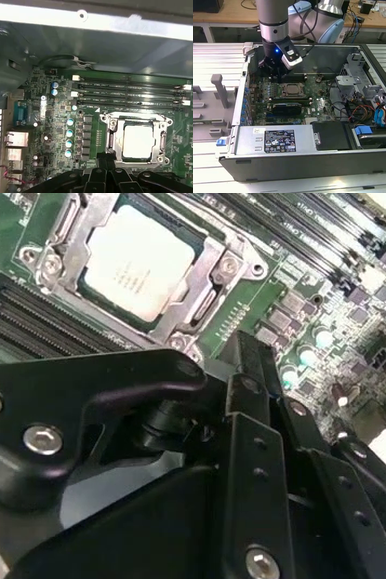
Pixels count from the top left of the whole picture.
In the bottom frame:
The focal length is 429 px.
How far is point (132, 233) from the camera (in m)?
0.191
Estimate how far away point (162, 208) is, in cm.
18.9
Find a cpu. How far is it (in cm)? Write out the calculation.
Pixel: (139, 261)
Opposite edges: (93, 235), (176, 290)
Size in pixels = √((176 − 93)² + (290 − 235)²) = 100 px
Real size ≈ 4.5 cm
Distance = focal length × real size ÷ size in pixels = 429 × 4.5 ÷ 100 = 19.3 cm
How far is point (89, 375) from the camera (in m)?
0.091
